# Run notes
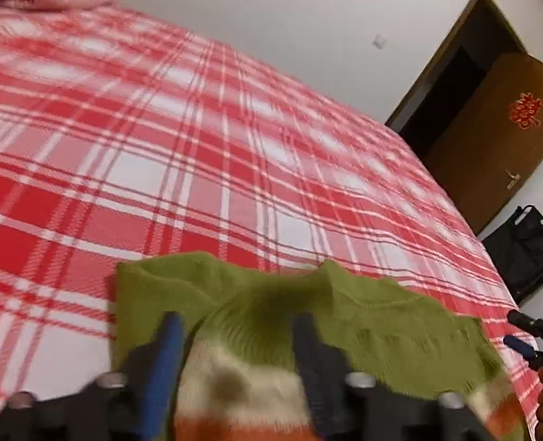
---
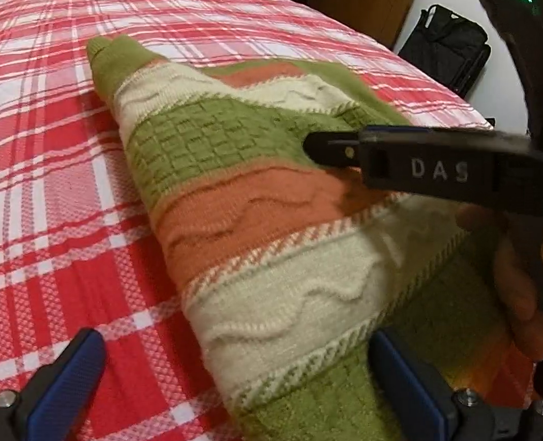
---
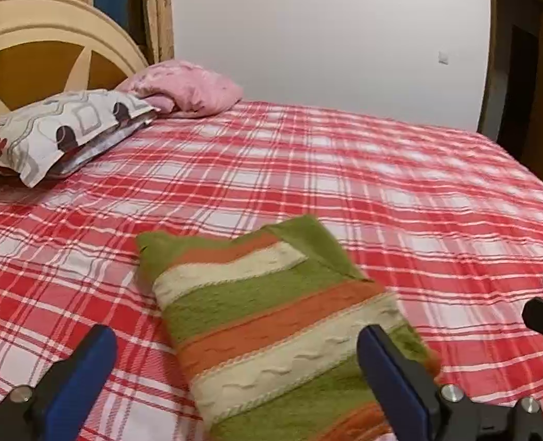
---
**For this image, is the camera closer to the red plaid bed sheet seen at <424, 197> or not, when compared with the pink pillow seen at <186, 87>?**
Yes.

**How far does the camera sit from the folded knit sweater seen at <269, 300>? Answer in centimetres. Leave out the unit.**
25.6

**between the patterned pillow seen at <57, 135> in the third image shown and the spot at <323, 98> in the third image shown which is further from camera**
spot at <323, 98> in the third image shown

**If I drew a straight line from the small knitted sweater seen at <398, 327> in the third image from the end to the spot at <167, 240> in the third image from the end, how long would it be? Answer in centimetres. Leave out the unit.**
22.5

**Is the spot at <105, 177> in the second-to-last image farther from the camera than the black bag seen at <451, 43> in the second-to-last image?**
No.

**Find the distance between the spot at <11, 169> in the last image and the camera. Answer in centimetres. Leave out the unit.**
47.2

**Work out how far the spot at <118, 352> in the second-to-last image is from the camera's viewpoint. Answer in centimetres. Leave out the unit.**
10.0

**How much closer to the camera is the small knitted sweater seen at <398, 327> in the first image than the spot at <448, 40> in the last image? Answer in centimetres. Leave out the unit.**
159.9

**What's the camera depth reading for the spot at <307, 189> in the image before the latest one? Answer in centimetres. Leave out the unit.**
12.4

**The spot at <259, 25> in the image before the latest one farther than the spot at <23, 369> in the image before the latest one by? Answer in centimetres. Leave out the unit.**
38.9

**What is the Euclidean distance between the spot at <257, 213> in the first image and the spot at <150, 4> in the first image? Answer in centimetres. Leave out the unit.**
176.8

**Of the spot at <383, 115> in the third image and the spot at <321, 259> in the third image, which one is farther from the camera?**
spot at <383, 115> in the third image

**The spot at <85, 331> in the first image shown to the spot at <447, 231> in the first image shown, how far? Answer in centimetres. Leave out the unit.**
76.4

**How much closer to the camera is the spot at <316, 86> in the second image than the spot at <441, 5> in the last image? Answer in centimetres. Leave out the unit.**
151.3

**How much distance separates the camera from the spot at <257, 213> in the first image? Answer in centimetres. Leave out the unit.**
29.9

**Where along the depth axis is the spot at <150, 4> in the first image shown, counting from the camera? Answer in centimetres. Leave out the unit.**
139.1

